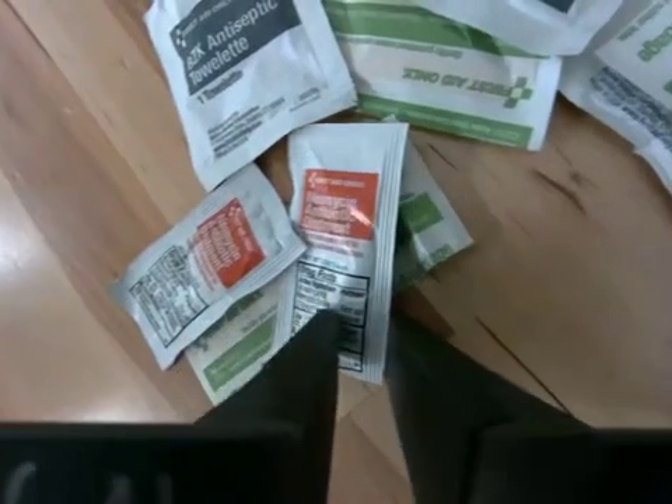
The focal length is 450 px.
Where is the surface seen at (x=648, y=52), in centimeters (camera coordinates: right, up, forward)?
(5.5, 3.5, 8.0)

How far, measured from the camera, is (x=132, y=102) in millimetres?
132

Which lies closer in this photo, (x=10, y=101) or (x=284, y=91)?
(x=284, y=91)

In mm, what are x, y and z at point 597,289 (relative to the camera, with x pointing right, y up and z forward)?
(52, -7, 91)

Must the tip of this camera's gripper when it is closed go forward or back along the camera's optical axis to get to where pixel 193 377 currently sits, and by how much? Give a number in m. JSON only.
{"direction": "forward", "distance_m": 0.018}

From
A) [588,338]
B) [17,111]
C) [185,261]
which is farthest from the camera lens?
[17,111]

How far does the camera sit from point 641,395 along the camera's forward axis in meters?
0.089

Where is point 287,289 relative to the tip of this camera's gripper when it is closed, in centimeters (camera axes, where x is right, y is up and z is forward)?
(-2.1, 1.1, 0.5)

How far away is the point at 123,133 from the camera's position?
5.27 inches

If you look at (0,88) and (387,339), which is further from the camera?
(0,88)

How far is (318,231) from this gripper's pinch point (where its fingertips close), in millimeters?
28

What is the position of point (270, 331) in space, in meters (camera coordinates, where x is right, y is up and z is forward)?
(-0.017, -0.020, 0.117)

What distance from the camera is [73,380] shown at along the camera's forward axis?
0.146 m

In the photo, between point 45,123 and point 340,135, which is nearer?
point 340,135

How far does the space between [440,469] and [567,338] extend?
0.041 m

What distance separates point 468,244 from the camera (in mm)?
98

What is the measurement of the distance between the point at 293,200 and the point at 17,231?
10.7 centimetres

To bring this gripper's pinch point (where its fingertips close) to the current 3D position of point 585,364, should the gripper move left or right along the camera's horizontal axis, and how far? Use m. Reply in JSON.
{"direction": "right", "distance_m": 0.042}

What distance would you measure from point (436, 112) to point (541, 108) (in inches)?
0.81

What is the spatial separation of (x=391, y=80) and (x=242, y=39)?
0.137ft

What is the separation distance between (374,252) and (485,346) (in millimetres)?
32

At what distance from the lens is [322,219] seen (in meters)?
0.108

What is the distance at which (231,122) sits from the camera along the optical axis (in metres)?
0.117

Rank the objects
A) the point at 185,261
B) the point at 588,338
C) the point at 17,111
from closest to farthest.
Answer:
1. the point at 588,338
2. the point at 185,261
3. the point at 17,111

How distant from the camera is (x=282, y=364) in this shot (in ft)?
0.245

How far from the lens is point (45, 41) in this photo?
145 millimetres

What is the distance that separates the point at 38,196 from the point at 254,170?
84mm
